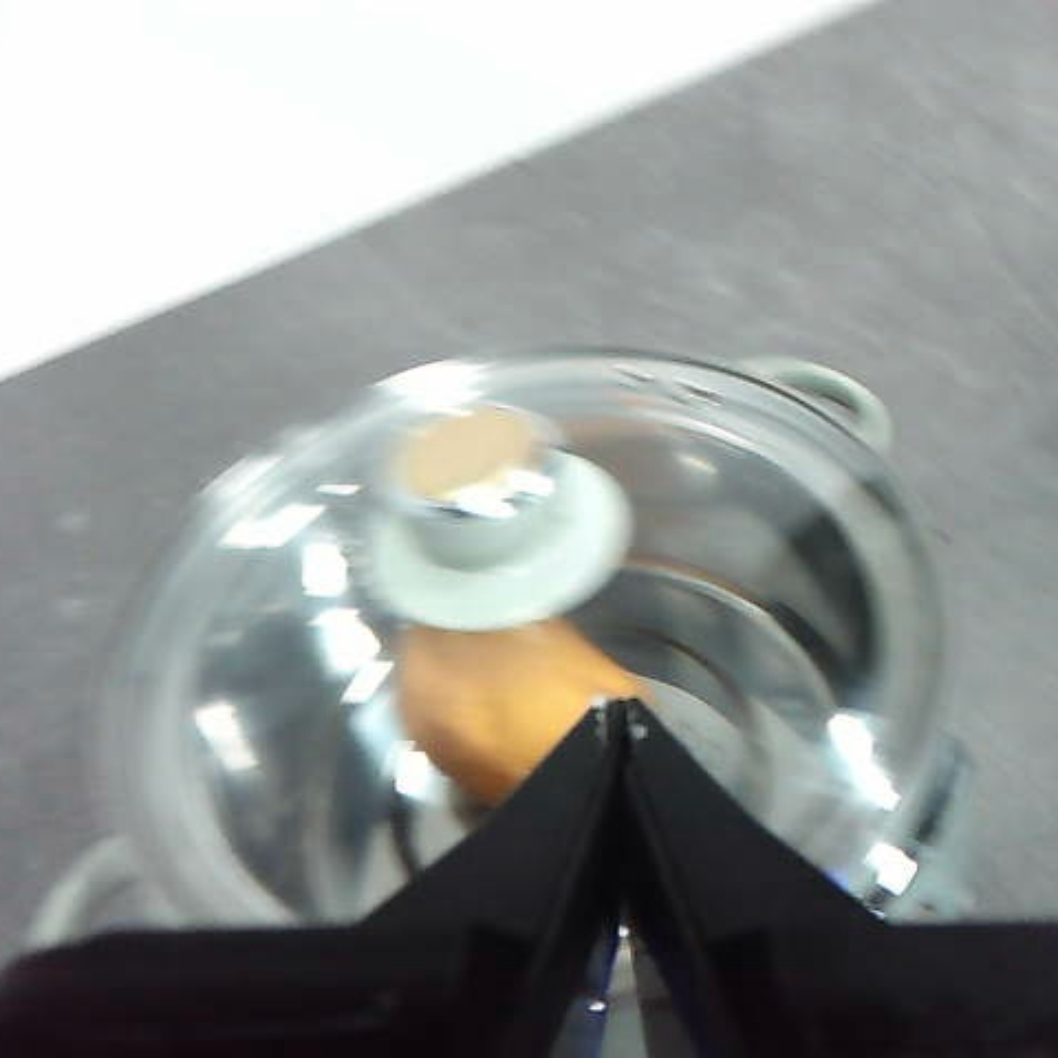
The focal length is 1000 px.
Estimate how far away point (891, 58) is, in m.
0.853
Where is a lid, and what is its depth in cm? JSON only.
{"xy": [536, 598], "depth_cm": 25.0}
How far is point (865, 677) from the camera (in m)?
0.292
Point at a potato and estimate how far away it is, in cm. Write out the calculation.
Location: (503, 704)
Edge pixels: (418, 744), (570, 624)
Apparent size = sqrt((570 - 418)**2 + (744 - 624)**2) = 194 px
Real size ~ 5.6 cm
Distance from the camera = focal length * real size / apparent size = 1000 * 5.6 / 194 = 28.9 cm
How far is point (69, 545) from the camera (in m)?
0.557
